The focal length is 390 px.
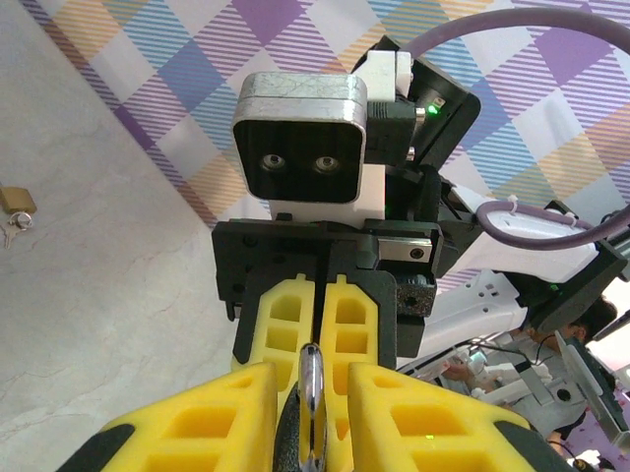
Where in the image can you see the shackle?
[311,388]

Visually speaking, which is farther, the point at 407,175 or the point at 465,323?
the point at 465,323

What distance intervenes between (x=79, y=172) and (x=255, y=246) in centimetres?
40.2

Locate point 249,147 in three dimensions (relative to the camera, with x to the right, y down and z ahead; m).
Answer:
(-0.020, -0.030, 0.130)

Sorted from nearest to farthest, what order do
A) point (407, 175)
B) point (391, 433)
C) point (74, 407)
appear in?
point (391, 433) < point (407, 175) < point (74, 407)

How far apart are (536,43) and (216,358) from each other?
0.68 m

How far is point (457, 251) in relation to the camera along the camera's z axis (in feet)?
0.93

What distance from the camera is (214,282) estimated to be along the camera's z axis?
573 millimetres

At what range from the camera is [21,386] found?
0.895 feet

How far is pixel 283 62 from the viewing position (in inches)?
25.89

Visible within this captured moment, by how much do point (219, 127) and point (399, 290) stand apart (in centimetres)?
60.4

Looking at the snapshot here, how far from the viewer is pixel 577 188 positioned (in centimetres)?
68.3

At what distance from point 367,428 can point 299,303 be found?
0.08m

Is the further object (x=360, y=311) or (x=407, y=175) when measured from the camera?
(x=407, y=175)

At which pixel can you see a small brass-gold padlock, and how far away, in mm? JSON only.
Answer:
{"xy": [17, 201], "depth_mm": 351}

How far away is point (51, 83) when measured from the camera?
523 mm

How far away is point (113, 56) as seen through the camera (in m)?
0.68

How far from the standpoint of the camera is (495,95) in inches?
25.44

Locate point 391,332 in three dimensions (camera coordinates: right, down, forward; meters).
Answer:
(0.028, 0.033, 0.133)
